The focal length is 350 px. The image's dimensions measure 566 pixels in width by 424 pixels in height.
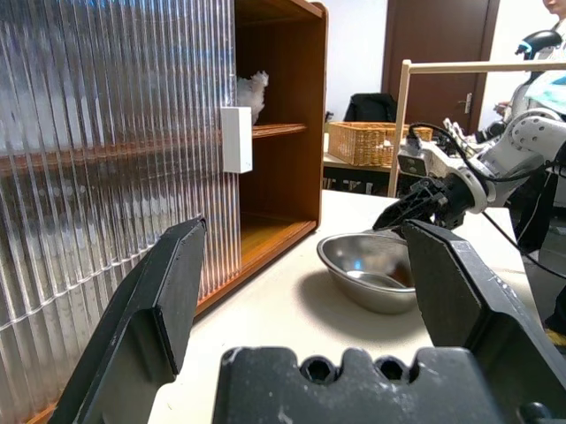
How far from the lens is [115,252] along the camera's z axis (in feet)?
0.793

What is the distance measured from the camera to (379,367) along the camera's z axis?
0.063 metres

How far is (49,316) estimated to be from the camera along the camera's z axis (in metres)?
0.208

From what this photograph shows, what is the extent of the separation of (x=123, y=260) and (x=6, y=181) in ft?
0.295

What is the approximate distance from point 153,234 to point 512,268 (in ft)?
1.322

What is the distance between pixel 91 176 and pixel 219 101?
14.2cm

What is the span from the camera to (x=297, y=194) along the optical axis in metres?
0.567

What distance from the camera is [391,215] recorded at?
0.432 metres

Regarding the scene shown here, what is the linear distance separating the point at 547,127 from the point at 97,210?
1.474ft

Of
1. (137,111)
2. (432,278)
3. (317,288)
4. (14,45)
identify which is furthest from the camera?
(317,288)

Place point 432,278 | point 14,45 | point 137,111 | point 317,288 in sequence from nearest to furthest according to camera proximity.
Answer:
point 432,278, point 14,45, point 137,111, point 317,288

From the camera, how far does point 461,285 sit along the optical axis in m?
0.077

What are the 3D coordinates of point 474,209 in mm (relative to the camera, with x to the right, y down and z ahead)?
(233, -5, 421)

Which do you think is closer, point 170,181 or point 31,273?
point 31,273

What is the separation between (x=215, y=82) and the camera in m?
0.311

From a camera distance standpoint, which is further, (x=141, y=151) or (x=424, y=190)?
(x=424, y=190)

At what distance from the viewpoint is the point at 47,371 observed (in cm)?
21.1

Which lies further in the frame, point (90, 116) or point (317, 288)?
point (317, 288)

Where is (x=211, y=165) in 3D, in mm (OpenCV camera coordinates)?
(-66, -45, 320)

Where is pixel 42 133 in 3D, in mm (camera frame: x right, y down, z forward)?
(-135, -45, 193)

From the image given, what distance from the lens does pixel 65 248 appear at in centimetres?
21.1

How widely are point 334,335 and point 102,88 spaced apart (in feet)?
0.849

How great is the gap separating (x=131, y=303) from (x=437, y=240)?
0.073 m
